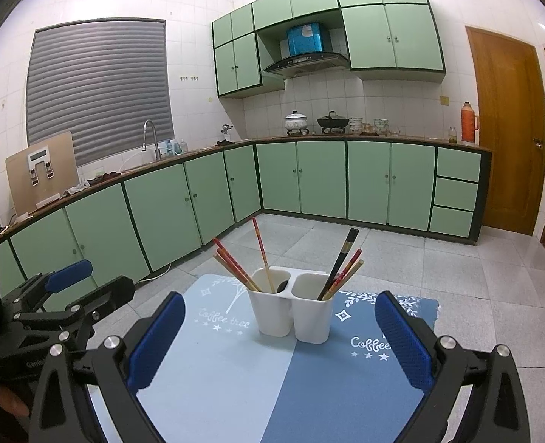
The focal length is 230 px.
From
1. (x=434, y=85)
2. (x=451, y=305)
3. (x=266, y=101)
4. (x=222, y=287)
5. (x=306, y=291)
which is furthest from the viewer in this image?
(x=266, y=101)

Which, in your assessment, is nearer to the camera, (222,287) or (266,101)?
(222,287)

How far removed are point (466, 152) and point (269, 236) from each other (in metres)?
1.748

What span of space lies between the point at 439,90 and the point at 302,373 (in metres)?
2.366

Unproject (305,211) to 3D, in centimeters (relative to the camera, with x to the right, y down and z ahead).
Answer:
(31.7, -10.1, 221.1)

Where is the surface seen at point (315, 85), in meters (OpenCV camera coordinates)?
(0.448, -1.461, 2.141)

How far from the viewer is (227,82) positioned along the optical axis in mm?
2232

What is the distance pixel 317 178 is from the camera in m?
2.002

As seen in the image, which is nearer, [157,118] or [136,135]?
[136,135]

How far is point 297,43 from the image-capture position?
1760mm

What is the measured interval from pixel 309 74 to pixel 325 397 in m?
2.633

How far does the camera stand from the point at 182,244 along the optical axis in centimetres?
168.8

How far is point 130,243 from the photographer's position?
4.428ft

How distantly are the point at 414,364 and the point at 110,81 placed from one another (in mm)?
2344

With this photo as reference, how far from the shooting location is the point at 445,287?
106.1cm

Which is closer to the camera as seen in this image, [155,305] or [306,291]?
[306,291]

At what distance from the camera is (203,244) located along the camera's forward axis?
6.040 ft

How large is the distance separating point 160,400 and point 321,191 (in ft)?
6.407

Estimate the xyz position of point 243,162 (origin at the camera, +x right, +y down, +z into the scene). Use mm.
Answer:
(-281, -565, 2156)

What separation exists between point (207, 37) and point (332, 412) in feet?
10.378

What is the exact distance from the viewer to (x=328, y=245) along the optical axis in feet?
5.624

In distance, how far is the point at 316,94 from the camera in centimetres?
218.0

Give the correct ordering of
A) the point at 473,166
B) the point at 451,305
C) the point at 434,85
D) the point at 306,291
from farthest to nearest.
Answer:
the point at 434,85 > the point at 473,166 > the point at 451,305 > the point at 306,291
